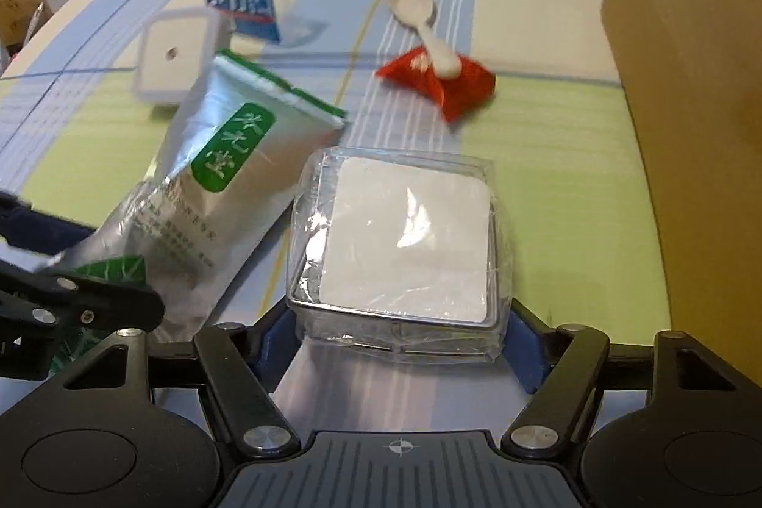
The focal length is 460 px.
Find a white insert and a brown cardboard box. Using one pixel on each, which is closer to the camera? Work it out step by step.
White insert: at (406, 252), depth ≈ 13.3 cm
Brown cardboard box: at (751, 50), depth ≈ 10.8 cm
Compare the depths: 10.8 < 13.3
Closer: brown cardboard box
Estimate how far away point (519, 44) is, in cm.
29.3
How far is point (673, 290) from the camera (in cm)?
16.9
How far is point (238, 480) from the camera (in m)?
0.047
